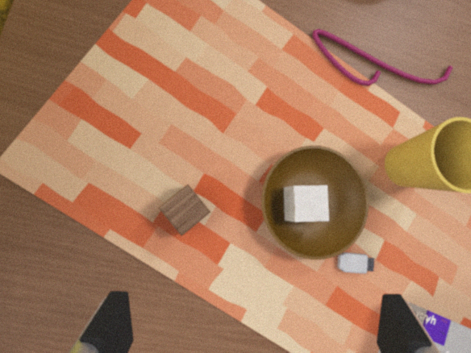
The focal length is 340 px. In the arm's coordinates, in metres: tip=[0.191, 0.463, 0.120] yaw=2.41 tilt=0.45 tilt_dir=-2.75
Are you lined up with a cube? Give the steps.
Cube: pixel (184, 209)
Going straight down, the gripper lands at: (210, 248)
Offset right in the picture ≈ -0.026 m
Offset up in the picture ≈ 0.038 m
Picture right, in the arm's axes = (cos(yaw), sin(yaw)) = (cos(2.41), sin(2.41)) = (-0.744, 0.668)
Picture up, in the arm's axes = (-sin(yaw), cos(yaw)) = (-0.668, -0.744)
Move = offset right * picture right + offset up * picture up = -0.026 * (-0.744, 0.668) + 0.038 * (-0.668, -0.744) = (-0.006, -0.046) m
New position = tip + move = (0.191, 0.463) + (-0.006, -0.046) = (0.185, 0.417) m
Distance to move = sqrt((-0.006)^2 + (-0.046)^2) = 0.046 m
Lined up (within 0.02 m)? 0.046 >= 0.02, so no
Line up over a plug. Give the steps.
Plug: pixel (355, 263)
Going straight down, the gripper lands at: (210, 248)
Offset right in the picture ≈ 0.151 m
Offset up in the picture ≈ -0.017 m
Picture right, in the arm's axes = (cos(yaw), sin(yaw)) = (cos(2.41), sin(2.41)) = (-0.744, 0.668)
Picture up, in the arm's axes = (-sin(yaw), cos(yaw)) = (-0.668, -0.744)
Move = offset right * picture right + offset up * picture up = 0.151 * (-0.744, 0.668) + (-0.017) * (-0.668, -0.744) = (-0.101, 0.114) m
New position = tip + move = (0.191, 0.463) + (-0.101, 0.114) = (0.090, 0.577) m
Distance to move = sqrt((-0.101)^2 + 0.114^2) = 0.152 m
Lined up to begin with (within 0.02 m)? 0.152 >= 0.02, so no
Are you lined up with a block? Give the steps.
Block: pixel (306, 203)
Going straight down, the gripper lands at: (210, 248)
Offset right in the picture ≈ 0.086 m
Offset up in the picture ≈ 0.045 m
Picture right, in the arm's axes = (cos(yaw), sin(yaw)) = (cos(2.41), sin(2.41)) = (-0.744, 0.668)
Picture up, in the arm's axes = (-sin(yaw), cos(yaw)) = (-0.668, -0.744)
Move = offset right * picture right + offset up * picture up = 0.086 * (-0.744, 0.668) + 0.045 * (-0.668, -0.744) = (-0.094, 0.024) m
New position = tip + move = (0.191, 0.463) + (-0.094, 0.024) = (0.097, 0.487) m
Distance to move = sqrt((-0.094)^2 + 0.024^2) = 0.097 m
Lined up (within 0.02 m)? 0.097 >= 0.02, so no
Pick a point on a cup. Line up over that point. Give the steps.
Cup: pixel (453, 158)
Going straight down, the gripper lands at: (210, 248)
Offset right in the picture ≈ 0.246 m
Offset up in the picture ≈ 0.092 m
Picture right, in the arm's axes = (cos(yaw), sin(yaw)) = (cos(2.41), sin(2.41)) = (-0.744, 0.668)
Picture up, in the arm's axes = (-sin(yaw), cos(yaw)) = (-0.668, -0.744)
Move = offset right * picture right + offset up * picture up = 0.246 * (-0.744, 0.668) + 0.092 * (-0.668, -0.744) = (-0.244, 0.096) m
New position = tip + move = (0.191, 0.463) + (-0.244, 0.096) = (-0.053, 0.559) m
Distance to move = sqrt((-0.244)^2 + 0.096^2) = 0.262 m
Lined up to begin with (within 0.02 m)? 0.262 >= 0.02, so no
